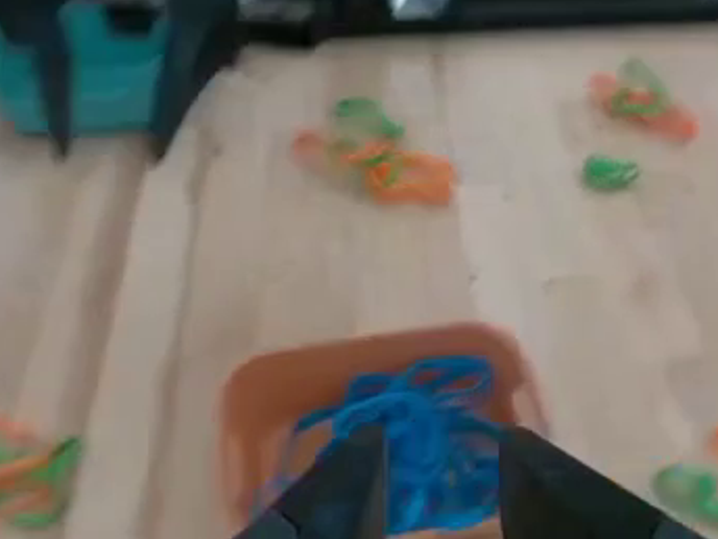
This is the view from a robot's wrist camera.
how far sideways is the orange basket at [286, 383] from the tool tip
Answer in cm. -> 6.4cm to the left.
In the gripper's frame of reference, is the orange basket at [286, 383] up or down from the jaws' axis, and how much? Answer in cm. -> 9.6cm down.
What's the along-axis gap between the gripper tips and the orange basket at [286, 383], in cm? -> 23.3cm.
